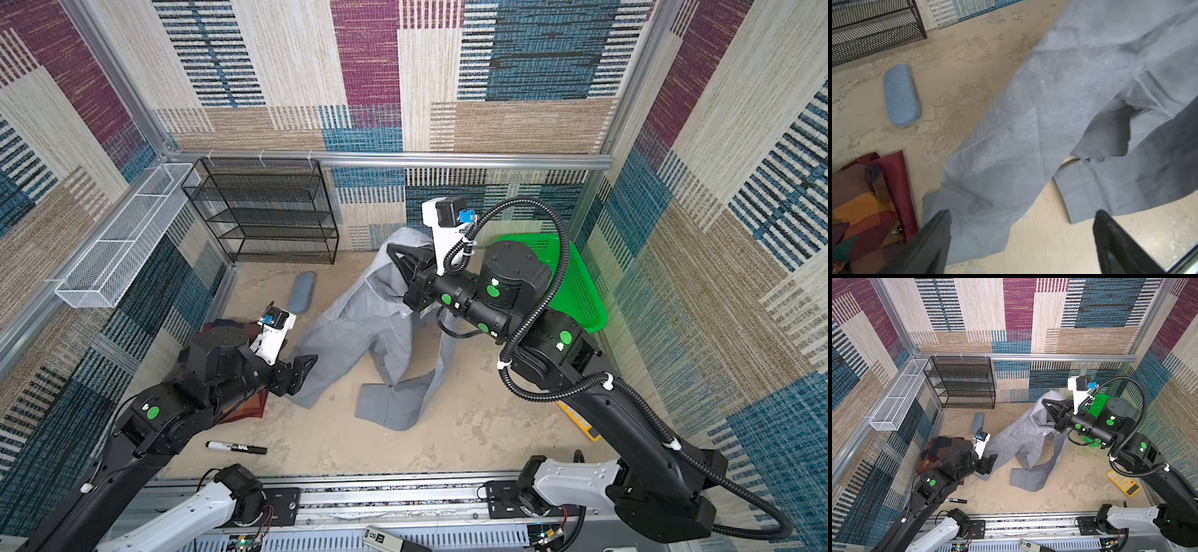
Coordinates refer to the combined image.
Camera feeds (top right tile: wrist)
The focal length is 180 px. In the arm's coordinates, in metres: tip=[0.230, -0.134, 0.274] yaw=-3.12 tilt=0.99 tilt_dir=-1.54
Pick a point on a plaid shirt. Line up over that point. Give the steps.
Plaid shirt: pixel (853, 206)
Spot straight below the gripper: (1022, 226)
Error right in the picture: about -0.253 m
Error up in the picture: about 0.027 m
Picture right, in the arm's axes = (cos(yaw), sin(yaw)) = (cos(-3.12), sin(-3.12)) = (-1.000, -0.022)
Picture up, in the arm's axes = (-sin(yaw), cos(yaw)) = (0.022, -1.000)
Move = error right * picture right + error up * picture up = -0.253 * (-1.000, -0.022) + 0.027 * (0.022, -1.000) = (0.254, -0.021) m
Target = tip + move = (0.230, -0.134) + (0.254, -0.021) = (0.484, -0.155) m
Length of the move = sqrt(0.254^2 + (-0.021)^2) = 0.255 m
Lined up already (within 0.02 m)? 0.255 >= 0.02, so no
